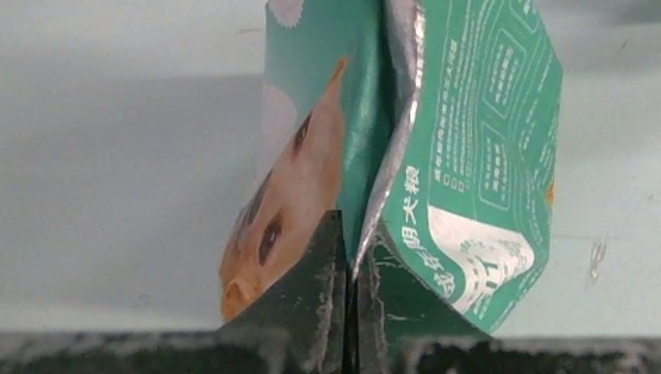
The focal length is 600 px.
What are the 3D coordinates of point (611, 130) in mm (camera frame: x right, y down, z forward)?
(211, -42, 438)

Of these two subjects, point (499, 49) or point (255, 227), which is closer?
point (255, 227)

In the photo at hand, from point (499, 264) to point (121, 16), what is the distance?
48.5 cm

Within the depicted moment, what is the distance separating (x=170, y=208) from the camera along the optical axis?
51.9cm

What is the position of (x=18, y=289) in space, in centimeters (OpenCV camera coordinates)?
(-27.0, 8.8, 54.2)

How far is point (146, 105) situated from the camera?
54.3cm

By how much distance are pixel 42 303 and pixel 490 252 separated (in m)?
0.453

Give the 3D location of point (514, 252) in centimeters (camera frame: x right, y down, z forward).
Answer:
(6.8, 2.4, 21.8)

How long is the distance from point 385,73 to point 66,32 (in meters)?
0.542

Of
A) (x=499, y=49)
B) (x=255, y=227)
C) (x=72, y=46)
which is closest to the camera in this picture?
(x=255, y=227)

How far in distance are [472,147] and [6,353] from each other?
19.7 cm

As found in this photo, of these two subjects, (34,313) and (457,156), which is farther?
(34,313)

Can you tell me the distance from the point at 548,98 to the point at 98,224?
1.323 feet

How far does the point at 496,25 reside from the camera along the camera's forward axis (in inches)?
8.92

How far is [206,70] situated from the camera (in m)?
0.534

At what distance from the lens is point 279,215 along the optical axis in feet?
0.599

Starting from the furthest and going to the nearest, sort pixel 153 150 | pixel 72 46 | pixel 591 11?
1. pixel 72 46
2. pixel 153 150
3. pixel 591 11

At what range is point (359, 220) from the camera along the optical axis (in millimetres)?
125

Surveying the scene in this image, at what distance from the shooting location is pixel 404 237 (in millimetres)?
173

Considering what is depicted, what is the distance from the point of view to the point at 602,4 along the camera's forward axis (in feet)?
1.495

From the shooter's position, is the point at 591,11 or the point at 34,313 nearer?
the point at 591,11

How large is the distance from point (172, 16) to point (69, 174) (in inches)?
6.71

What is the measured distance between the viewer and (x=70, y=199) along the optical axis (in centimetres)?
54.5
